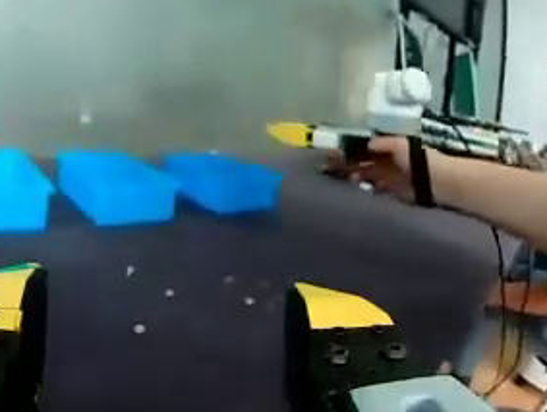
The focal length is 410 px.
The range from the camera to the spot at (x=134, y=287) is 34.0 centimetres.
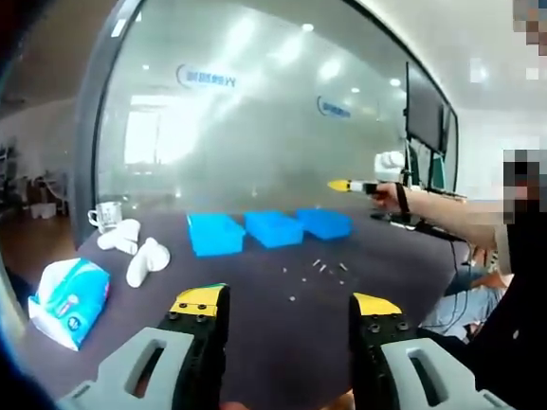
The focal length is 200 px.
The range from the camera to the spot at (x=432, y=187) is 113.2 centimetres.
